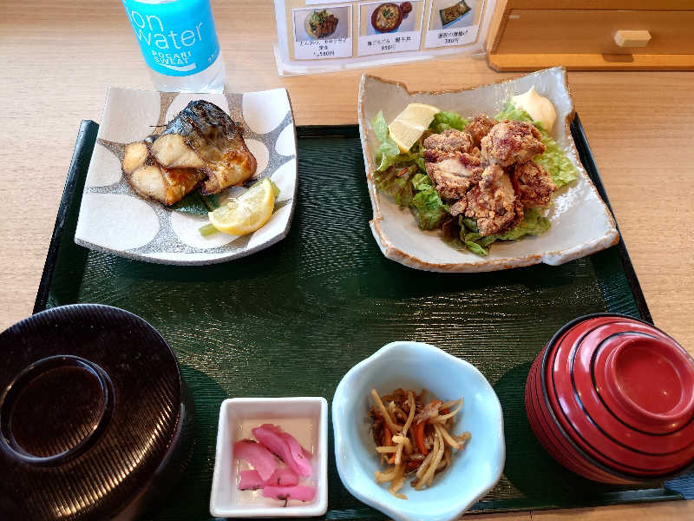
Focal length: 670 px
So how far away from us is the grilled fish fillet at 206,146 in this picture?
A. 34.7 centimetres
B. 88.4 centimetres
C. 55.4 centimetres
C. 55.4 centimetres
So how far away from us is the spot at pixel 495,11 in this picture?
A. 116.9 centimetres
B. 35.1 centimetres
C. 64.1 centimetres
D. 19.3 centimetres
C. 64.1 centimetres
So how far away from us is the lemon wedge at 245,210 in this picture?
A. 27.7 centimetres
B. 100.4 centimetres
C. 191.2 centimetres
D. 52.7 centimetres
D. 52.7 centimetres
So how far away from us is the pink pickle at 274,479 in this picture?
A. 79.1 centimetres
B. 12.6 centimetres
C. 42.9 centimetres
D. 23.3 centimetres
C. 42.9 centimetres
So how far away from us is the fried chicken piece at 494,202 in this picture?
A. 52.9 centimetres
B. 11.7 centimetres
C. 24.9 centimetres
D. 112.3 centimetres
A. 52.9 centimetres
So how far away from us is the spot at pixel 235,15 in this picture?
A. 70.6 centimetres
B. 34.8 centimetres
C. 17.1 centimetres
A. 70.6 centimetres
